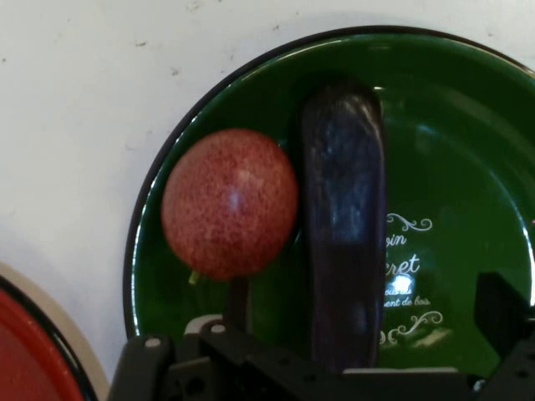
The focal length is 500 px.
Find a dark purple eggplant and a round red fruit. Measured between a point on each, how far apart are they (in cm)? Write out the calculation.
Dark purple eggplant: at (344, 217), depth ≈ 21.3 cm
Round red fruit: at (230, 204), depth ≈ 19.7 cm
Difference in the image plane ≈ 4.8 cm
Depth difference = 21.3 − 19.7 = 1.6 cm
Total distance = √(difference in the image plane² + depth difference²) = √(4.8² + 1.6²) = 5.1 cm
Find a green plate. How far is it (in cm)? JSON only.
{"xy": [468, 124], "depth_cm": 24.8}
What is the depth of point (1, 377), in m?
0.247
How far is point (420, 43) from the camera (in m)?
0.232
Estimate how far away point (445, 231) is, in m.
0.246
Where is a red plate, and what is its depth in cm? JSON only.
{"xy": [26, 351], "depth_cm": 24.2}
